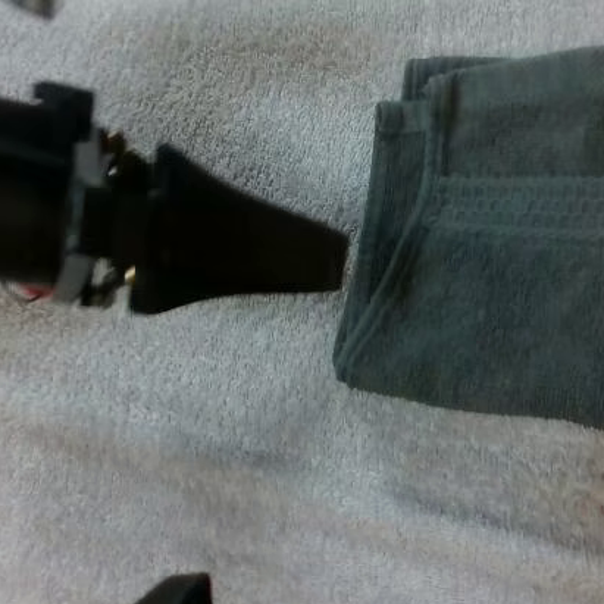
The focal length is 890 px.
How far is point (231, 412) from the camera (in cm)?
42.5
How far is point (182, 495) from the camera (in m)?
0.43
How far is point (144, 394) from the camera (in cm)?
44.4
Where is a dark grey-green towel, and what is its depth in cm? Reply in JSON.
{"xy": [532, 279], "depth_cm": 36.3}
